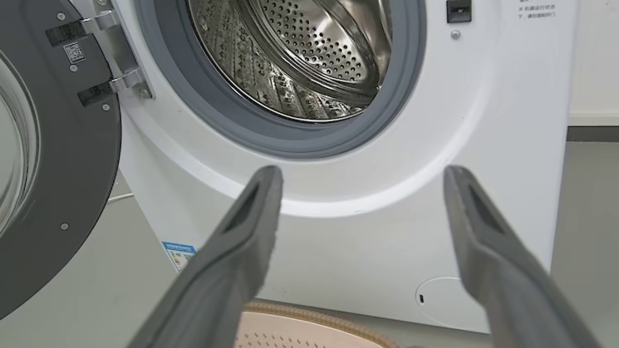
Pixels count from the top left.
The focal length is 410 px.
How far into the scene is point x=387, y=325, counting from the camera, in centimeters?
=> ~66.0 cm
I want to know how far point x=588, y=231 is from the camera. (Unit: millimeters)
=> ~711 mm
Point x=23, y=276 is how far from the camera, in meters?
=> ~0.506 m
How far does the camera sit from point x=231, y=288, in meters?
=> ~0.081 m
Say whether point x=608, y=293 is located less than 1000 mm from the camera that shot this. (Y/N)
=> Y
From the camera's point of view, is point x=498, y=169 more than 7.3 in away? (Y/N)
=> Y
